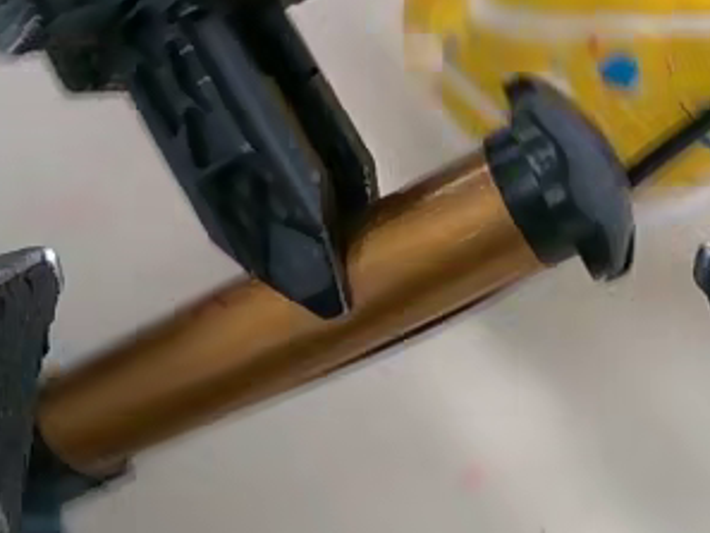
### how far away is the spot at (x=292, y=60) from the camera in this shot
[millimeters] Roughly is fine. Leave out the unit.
210

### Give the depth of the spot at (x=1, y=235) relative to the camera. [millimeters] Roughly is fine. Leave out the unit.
356

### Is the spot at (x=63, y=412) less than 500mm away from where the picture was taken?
Yes

